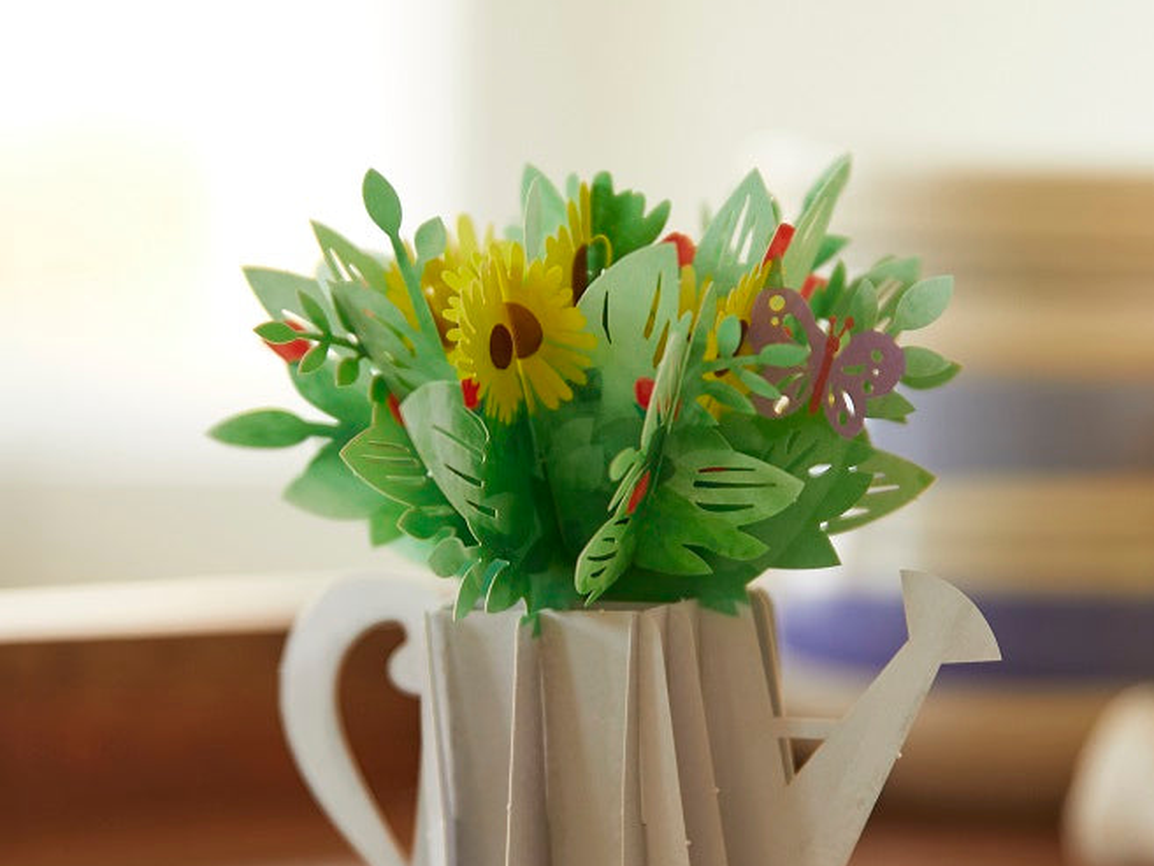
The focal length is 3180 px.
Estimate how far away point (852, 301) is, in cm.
50.6
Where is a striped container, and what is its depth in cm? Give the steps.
Position in the image: (1068, 462)
Opposite edges: (973, 805), (1137, 178)
Apparent span = √((1137 - 973)² + (805 - 178)²) = 648 px
Real span ≈ 15.0 cm
Distance = focal length · real span / apparent span = 3180 · 15.0 / 648 = 73.6 cm
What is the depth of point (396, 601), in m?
0.53
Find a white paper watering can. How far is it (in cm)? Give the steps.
Position in the image: (608, 810)
Opposite edges: (308, 784), (866, 821)
Apparent span = √((866 - 308)² + (821 - 784)²) = 559 px
Real span ≈ 8.8 cm
Distance = focal length · real span / apparent span = 3180 · 8.8 / 559 = 50.1 cm
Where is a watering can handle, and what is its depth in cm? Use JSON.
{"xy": [327, 733], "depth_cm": 53.6}
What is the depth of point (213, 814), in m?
0.72
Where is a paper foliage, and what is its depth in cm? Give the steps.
Position in the image: (601, 390)
Opposite edges: (211, 433), (954, 369)
Apparent span = √((954 - 211)² + (433 - 369)²) = 746 px
Real span ≈ 11.6 cm
Distance = focal length · real span / apparent span = 3180 · 11.6 / 746 = 49.4 cm
